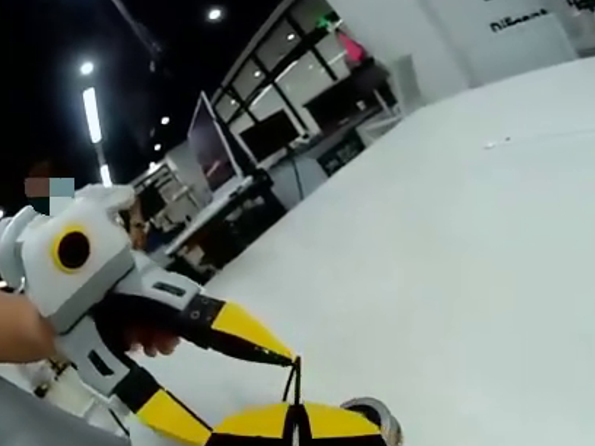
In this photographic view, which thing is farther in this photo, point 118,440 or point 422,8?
point 422,8

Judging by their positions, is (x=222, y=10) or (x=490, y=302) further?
(x=222, y=10)

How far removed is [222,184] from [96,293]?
0.676 metres

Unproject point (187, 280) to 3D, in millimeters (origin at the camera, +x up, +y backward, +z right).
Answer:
(-37, -189, -72)

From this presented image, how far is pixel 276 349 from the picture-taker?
0.152 metres

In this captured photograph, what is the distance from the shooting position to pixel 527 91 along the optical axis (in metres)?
0.505

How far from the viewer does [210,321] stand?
16.1 centimetres

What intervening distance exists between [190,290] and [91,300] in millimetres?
68

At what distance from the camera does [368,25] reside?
184.1 centimetres

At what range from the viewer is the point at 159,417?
0.386 feet

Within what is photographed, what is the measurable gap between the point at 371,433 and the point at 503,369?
0.334ft

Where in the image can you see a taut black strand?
[298, 381]

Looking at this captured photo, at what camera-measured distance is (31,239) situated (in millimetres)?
128

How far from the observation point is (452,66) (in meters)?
1.601

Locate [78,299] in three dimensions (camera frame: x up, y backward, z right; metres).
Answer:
(-0.043, -0.147, -0.132)

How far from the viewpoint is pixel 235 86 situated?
418.4 centimetres

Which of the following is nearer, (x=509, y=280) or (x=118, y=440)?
(x=509, y=280)

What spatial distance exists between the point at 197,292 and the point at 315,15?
3.471 metres
